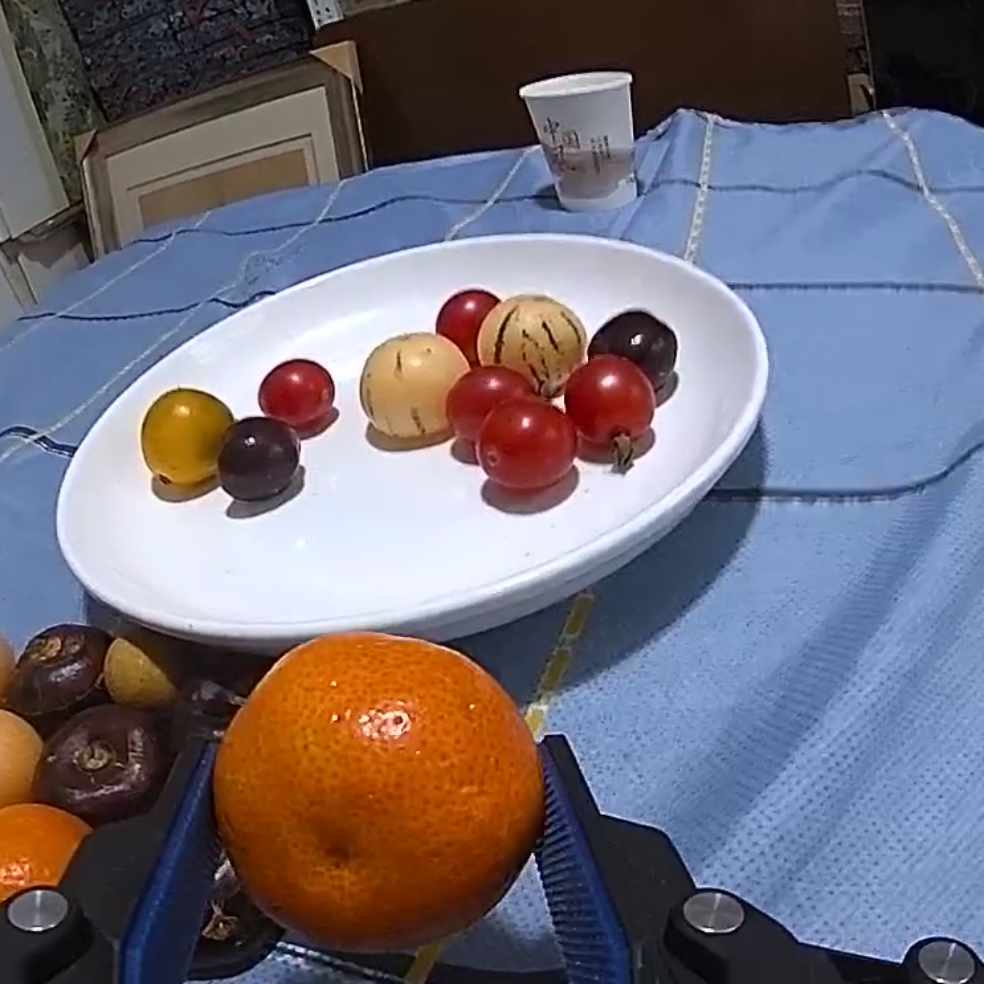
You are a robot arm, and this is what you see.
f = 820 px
(1) Which way would a fan aimed from the mandarin at column 378, row 786 at the paper cup push the air, right or left as seen by the camera?
Solution: right
(2) To line the mandarin at column 378, row 786 up vertically with the paper cup in the picture, must the mandarin at column 378, row 786 slide to the left?
Solution: no
(3) If two balls were rolled at equal speed straight from the camera, one to the mandarin at column 378, row 786 and one to the paper cup, which object would be hit later, the paper cup or the mandarin at column 378, row 786?
Solution: the paper cup
(4) Reading the photo as a north-up map, which of the paper cup or the mandarin at column 378, row 786 would you reach first when walking in from its northern edge?
Solution: the paper cup
